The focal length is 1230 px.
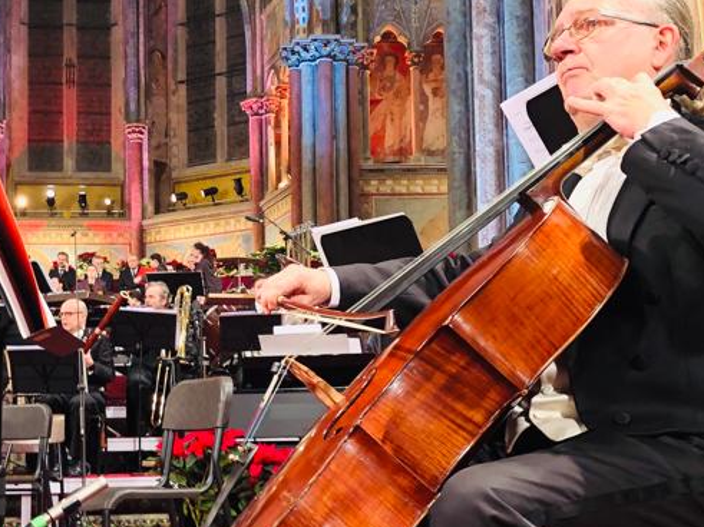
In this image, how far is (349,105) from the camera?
19143 mm

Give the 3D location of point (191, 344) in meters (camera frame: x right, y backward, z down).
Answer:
(-1.33, -10.18, 0.67)

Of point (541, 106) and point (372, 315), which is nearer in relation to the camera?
point (372, 315)

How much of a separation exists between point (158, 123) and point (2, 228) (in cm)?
2359

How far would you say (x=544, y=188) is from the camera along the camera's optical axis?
2.15 meters

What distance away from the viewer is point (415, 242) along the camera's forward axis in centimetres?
551

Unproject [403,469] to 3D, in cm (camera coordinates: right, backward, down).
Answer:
(8, -180, 30)

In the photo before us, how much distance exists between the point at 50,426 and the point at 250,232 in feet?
54.7

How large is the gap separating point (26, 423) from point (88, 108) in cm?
2095

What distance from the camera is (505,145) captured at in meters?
9.68

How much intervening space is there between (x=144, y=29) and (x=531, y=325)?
24.6 m

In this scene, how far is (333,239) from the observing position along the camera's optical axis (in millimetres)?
5750

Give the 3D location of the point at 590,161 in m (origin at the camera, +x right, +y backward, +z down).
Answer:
(0.52, -2.74, -0.22)

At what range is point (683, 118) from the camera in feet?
6.50

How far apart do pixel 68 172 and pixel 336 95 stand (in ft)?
27.9

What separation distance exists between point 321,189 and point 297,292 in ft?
53.4

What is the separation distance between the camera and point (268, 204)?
22.0 meters

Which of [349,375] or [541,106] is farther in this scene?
[349,375]

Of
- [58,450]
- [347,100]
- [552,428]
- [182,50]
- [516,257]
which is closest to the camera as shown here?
[516,257]

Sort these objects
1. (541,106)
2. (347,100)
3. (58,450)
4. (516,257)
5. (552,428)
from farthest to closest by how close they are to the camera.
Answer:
(347,100), (58,450), (541,106), (552,428), (516,257)

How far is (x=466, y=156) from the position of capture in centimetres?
1082

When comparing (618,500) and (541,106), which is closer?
(618,500)

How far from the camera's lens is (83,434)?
27.0 feet
